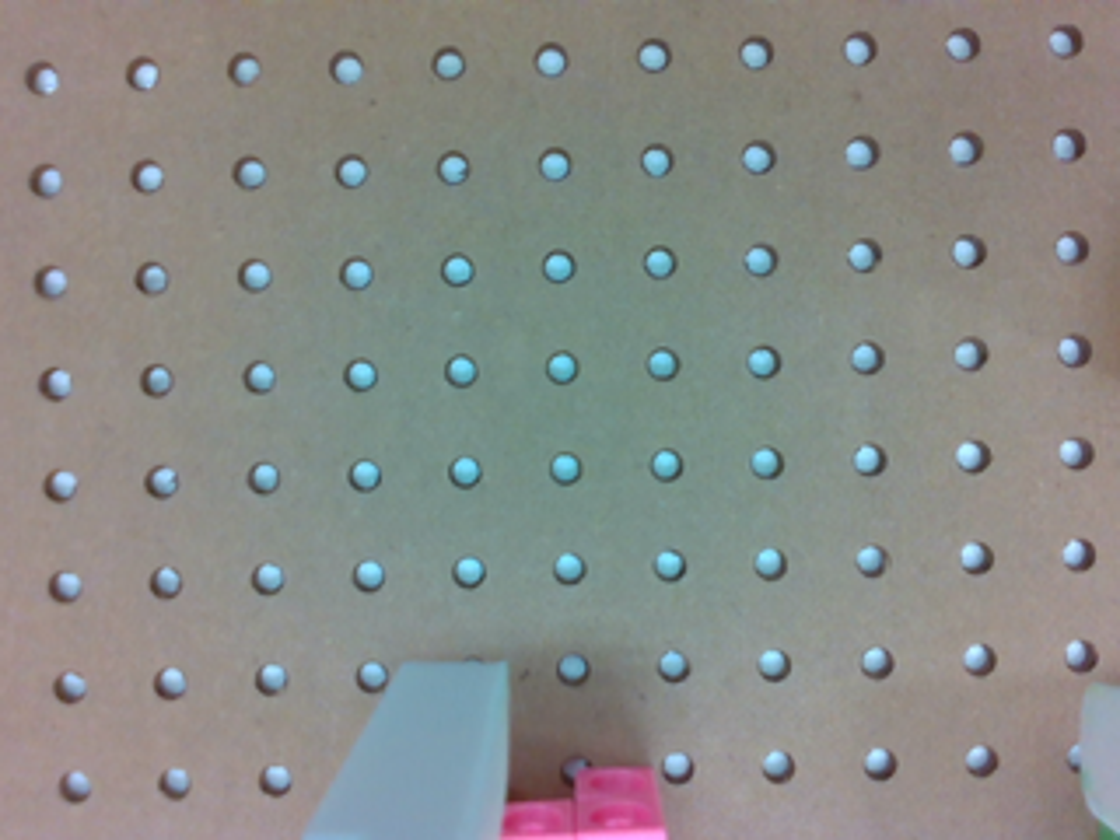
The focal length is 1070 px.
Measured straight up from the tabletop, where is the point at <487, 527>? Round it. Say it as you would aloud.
Zero centimetres

